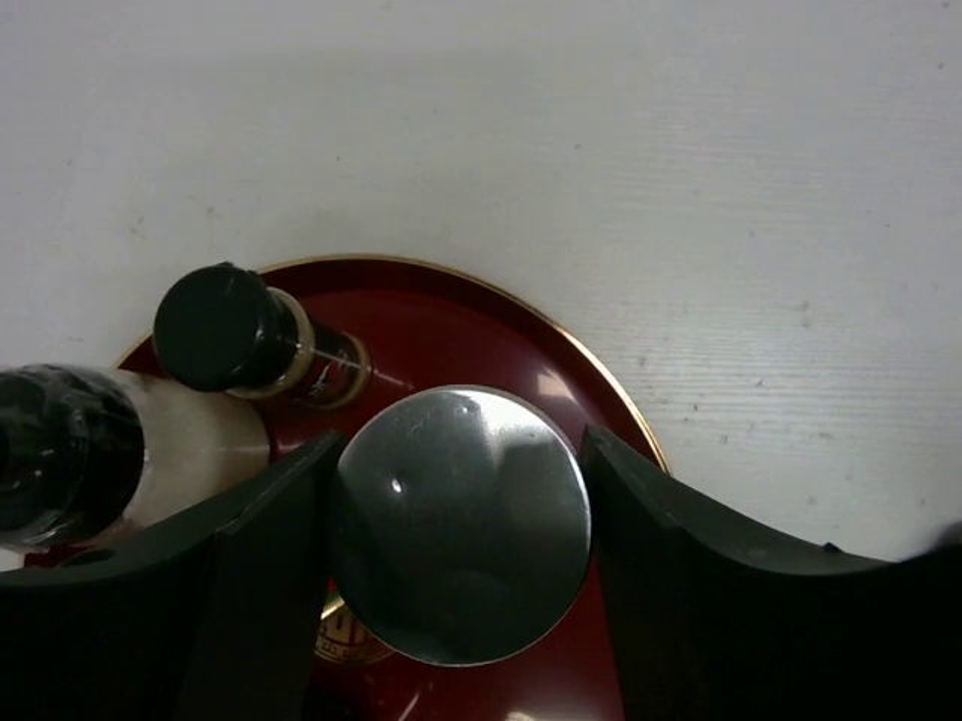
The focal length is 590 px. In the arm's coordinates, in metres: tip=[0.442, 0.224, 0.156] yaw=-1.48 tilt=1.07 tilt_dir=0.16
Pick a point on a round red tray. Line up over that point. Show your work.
Round red tray: at (436, 326)
Where the gripper would land: (463, 442)
Error right in the picture ≈ -0.033 m
Error up in the picture ≈ 0.065 m
Picture right, in the arm's axes = (cos(yaw), sin(yaw)) = (cos(-1.48), sin(-1.48)) = (0.091, -0.996)
Picture up, in the arm's axes = (-sin(yaw), cos(yaw)) = (0.996, 0.091)
Move = error right × picture right + error up × picture up = -0.033 × (0.091, -0.996) + 0.065 × (0.996, 0.091) = (0.062, 0.039) m
New position = tip + move = (0.442, 0.224) + (0.062, 0.039) = (0.504, 0.263) m
Length of the move = √(0.062² + 0.039²) = 0.073 m
Already lined up (within 0.02 m)? 0.073 ≥ 0.02, so no
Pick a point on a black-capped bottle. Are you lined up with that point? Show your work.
Black-capped bottle: at (232, 334)
Where the gripper would land: (463, 442)
Error right in the picture ≈ -0.075 m
Error up in the picture ≈ 0.036 m
Picture right, in the arm's axes = (cos(yaw), sin(yaw)) = (cos(-1.48), sin(-1.48)) = (0.091, -0.996)
Picture up, in the arm's axes = (-sin(yaw), cos(yaw)) = (0.996, 0.091)
Move = error right × picture right + error up × picture up = -0.075 × (0.091, -0.996) + 0.036 × (0.996, 0.091) = (0.029, 0.078) m
New position = tip + move = (0.442, 0.224) + (0.029, 0.078) = (0.471, 0.302) m
Length of the move = √(0.029² + 0.078²) = 0.083 m
Lined up (within 0.02 m)? 0.083 ≥ 0.02, so no
